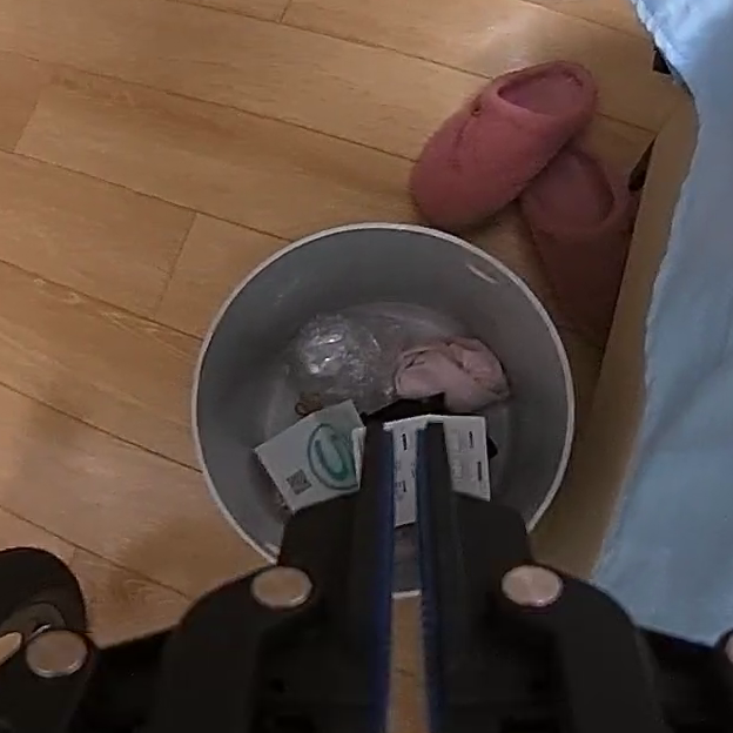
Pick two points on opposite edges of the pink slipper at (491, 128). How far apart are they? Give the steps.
Real span ≈ 9.8 cm
Endpoints: (468, 103), (534, 176)
Span in pixels = √((534 - 468)² + (176 - 103)²) = 98 px
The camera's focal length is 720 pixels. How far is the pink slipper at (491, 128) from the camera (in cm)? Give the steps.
Distance from the camera = focal length · real span / span in pixels = 720 · 9.8 / 98 = 72.0 cm
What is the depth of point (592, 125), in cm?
77.7
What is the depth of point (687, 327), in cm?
32.7
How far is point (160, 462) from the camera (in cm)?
67.7
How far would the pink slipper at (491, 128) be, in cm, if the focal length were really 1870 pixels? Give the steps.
Distance from the camera = focal length · real span / span in pixels = 1870 · 9.8 / 98 = 187.0 cm
